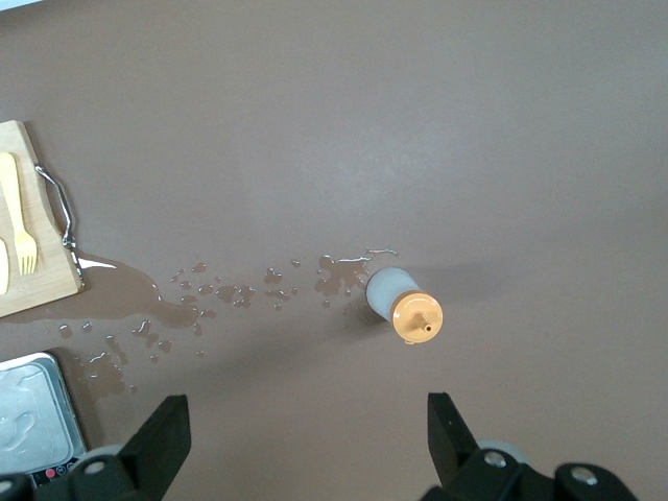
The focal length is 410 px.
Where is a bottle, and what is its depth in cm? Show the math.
Position in the image: (395, 296)
Edges: (388, 320), (419, 289)
Apparent size = sqrt((419 - 388)^2 + (320 - 289)^2) = 44 px
Real size ≈ 4.7 cm
Distance from the camera = focal length * real size / apparent size = 410 * 4.7 / 44 = 43.8 cm
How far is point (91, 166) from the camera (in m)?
0.543
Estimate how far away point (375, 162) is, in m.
0.561
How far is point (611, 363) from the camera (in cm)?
60.0
